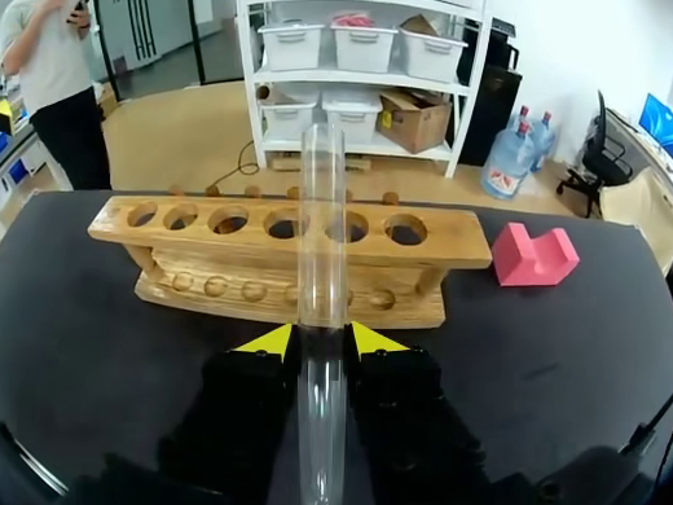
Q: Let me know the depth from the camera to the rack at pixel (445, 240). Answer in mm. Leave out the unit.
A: 129
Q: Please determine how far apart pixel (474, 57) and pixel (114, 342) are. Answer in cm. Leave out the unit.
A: 156.0
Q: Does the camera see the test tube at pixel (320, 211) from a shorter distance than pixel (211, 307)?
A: Yes.
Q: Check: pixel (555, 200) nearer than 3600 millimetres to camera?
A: Yes.
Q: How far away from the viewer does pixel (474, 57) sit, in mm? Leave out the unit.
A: 962
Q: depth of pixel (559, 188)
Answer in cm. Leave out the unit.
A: 150.4
